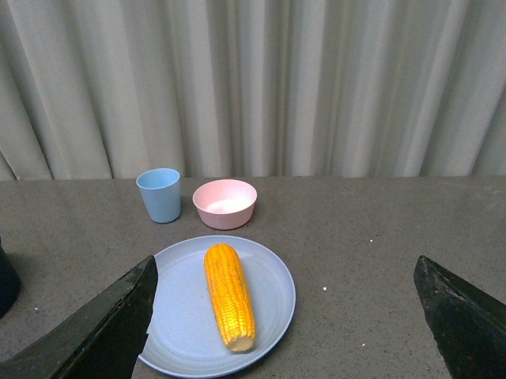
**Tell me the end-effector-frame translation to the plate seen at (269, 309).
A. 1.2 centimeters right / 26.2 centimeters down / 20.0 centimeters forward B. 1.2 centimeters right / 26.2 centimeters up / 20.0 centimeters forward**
A

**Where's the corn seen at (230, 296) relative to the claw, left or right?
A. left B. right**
A

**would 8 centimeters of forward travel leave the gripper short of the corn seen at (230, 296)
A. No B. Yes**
B

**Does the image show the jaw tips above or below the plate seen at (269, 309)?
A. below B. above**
B

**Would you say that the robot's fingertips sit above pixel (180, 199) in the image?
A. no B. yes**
A

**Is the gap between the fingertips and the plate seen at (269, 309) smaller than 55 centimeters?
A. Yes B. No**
A

